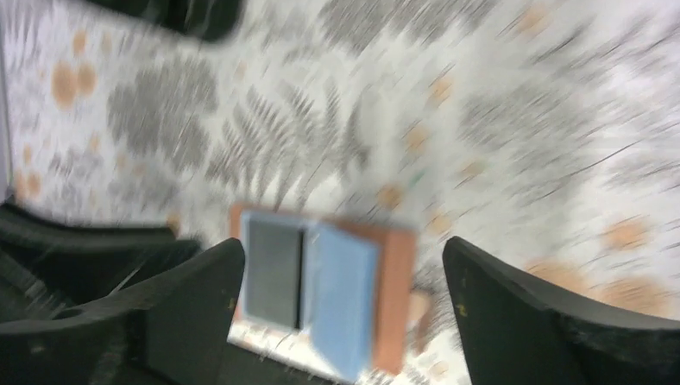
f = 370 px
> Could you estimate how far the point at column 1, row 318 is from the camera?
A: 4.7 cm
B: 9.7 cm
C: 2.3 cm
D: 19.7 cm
D
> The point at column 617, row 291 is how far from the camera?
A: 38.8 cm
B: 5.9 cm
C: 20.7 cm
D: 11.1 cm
C
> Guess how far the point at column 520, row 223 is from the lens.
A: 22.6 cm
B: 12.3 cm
A
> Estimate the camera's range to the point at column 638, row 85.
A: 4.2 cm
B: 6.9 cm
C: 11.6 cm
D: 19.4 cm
D
